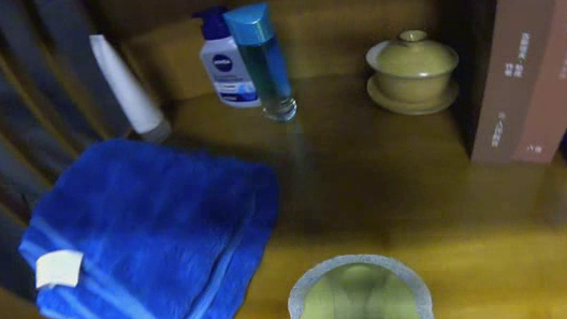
| estimated depth of the white-and-blue bottle at (227,66) | 35.5 cm |
| the folded blue towel at (145,248) depth | 21.0 cm |
| nearer item, the white tube at (127,85) vs the wooden countertop at (527,254) | the wooden countertop |
